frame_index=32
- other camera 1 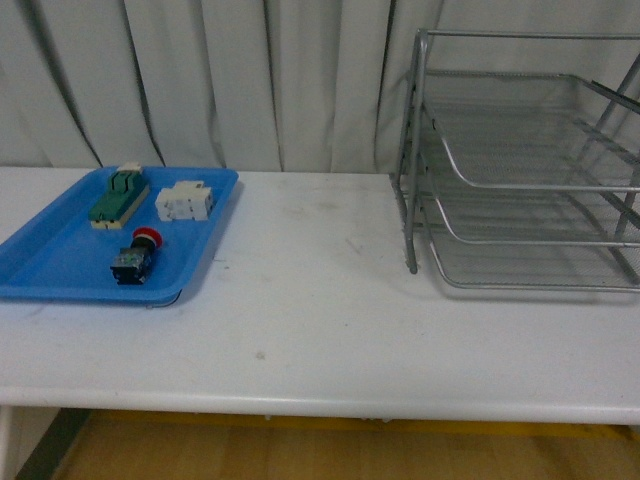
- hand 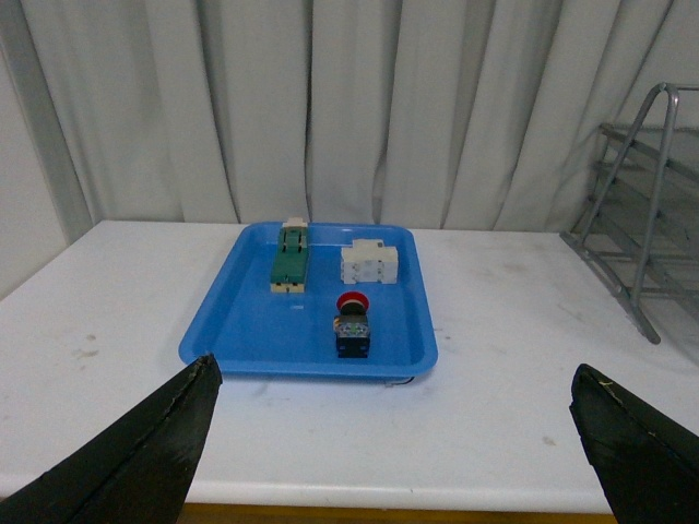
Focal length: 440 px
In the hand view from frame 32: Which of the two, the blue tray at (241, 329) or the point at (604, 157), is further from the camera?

point at (604, 157)

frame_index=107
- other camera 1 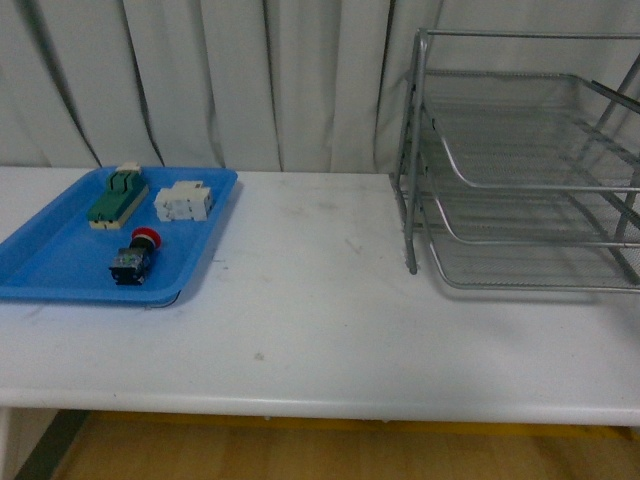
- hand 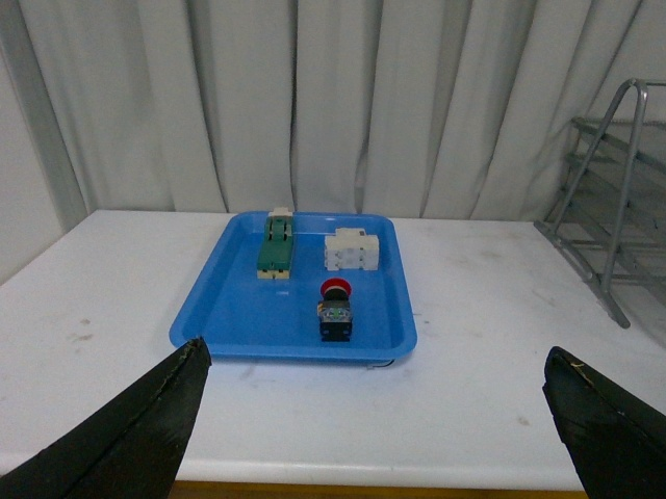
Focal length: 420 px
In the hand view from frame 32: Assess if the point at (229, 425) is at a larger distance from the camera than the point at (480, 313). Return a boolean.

False

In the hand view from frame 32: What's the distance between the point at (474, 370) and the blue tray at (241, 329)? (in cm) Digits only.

26.5

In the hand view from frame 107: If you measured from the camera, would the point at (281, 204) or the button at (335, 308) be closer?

button at (335, 308)

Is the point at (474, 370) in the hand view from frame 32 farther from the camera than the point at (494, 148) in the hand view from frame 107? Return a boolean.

False

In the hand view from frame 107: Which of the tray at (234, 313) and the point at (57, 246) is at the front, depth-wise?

tray at (234, 313)

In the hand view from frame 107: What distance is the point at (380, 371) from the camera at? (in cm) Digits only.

43.6

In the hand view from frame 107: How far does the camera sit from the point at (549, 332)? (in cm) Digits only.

49.3

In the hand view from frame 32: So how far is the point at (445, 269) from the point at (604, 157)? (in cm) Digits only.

29.5

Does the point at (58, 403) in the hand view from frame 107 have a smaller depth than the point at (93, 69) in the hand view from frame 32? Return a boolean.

True

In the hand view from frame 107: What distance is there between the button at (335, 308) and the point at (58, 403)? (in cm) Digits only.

29.0

